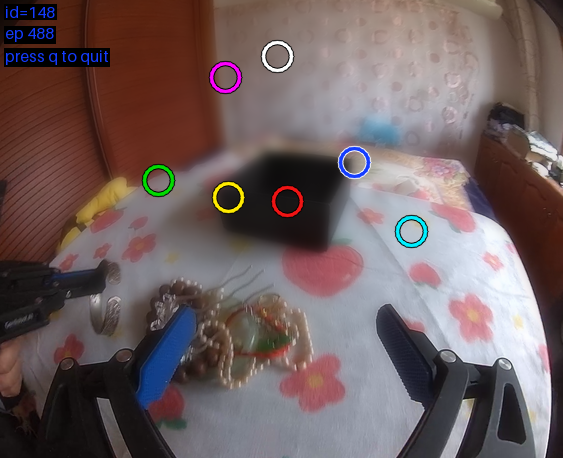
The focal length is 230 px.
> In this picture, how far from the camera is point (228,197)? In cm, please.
23.7
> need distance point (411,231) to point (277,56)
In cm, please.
210.1
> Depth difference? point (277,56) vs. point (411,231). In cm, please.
140.7
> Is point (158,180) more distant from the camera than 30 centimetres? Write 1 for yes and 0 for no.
1
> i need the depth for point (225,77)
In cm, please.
190.4
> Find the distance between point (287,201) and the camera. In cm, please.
21.0
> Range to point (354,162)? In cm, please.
114.7
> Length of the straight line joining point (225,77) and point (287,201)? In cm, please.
231.9
